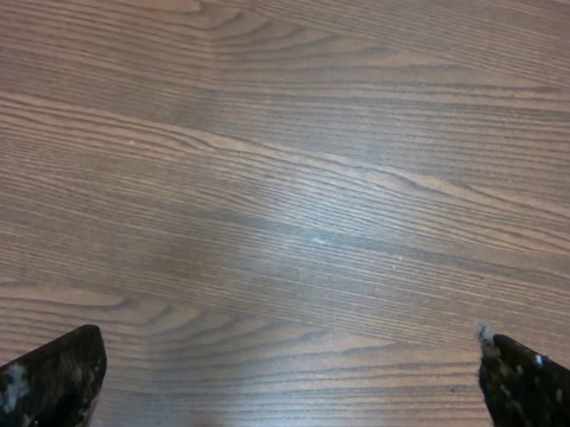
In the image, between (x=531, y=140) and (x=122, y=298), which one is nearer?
(x=122, y=298)

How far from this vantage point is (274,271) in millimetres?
358

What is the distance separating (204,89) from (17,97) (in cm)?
16.6

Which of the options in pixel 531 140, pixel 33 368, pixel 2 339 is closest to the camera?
pixel 33 368

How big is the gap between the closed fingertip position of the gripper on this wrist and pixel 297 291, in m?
0.266

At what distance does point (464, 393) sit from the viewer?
36.3 centimetres

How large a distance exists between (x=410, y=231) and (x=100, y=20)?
0.353 metres

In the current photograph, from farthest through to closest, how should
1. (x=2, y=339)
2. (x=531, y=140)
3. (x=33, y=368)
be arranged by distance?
(x=531, y=140) → (x=2, y=339) → (x=33, y=368)

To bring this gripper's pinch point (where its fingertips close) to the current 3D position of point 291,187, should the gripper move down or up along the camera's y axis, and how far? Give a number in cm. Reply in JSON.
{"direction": "up", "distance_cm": 5.8}

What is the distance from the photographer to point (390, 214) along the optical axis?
0.369m

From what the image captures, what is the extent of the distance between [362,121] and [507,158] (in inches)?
6.06

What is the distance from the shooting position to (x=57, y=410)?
0.266 feet

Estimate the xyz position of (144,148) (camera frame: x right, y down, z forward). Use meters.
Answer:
(-0.128, -0.059, 0.357)

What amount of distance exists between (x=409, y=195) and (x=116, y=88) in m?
0.292

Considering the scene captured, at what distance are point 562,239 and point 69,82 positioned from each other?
1.643 feet

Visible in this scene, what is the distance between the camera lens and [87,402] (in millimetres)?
89

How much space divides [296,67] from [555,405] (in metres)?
0.353

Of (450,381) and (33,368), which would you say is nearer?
(33,368)

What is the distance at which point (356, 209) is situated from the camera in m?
0.367

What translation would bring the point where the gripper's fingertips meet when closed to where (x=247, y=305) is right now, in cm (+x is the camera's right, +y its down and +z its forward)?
(-3.6, 5.0, 26.0)

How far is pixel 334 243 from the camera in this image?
1.192ft

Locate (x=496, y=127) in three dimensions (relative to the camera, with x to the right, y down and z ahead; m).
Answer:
(0.216, -0.088, 0.383)

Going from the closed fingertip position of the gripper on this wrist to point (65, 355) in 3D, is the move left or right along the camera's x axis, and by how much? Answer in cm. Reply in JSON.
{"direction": "left", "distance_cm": 4.7}

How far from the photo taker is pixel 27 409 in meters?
0.070

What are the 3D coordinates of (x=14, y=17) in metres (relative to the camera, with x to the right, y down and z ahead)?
(-0.245, -0.179, 0.357)

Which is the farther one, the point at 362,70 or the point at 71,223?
the point at 362,70

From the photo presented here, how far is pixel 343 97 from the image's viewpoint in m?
0.373
